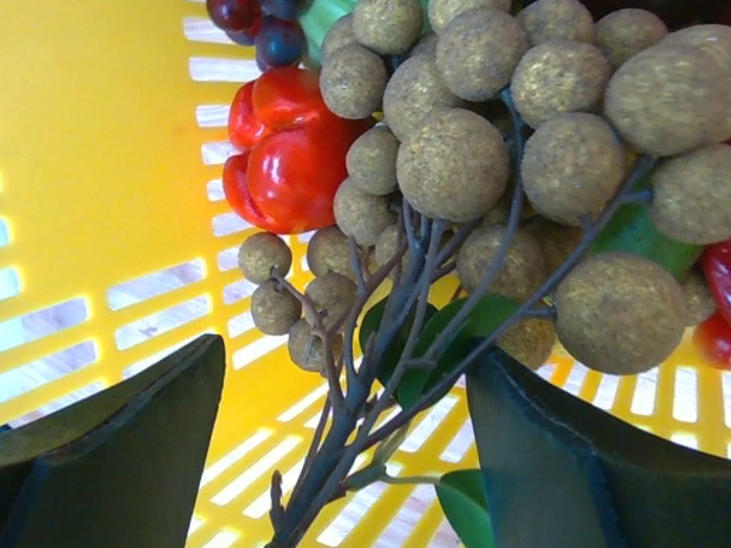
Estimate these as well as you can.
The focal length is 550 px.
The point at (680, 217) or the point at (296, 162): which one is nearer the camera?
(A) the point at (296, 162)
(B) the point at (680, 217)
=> (B) the point at (680, 217)
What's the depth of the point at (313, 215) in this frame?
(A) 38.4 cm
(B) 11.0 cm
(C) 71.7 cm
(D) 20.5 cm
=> (D) 20.5 cm
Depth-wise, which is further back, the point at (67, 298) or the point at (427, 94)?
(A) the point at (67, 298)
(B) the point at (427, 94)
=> (A) the point at (67, 298)
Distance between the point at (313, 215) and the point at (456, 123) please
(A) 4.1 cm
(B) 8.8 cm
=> (B) 8.8 cm
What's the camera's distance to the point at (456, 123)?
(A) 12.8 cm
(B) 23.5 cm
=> (A) 12.8 cm
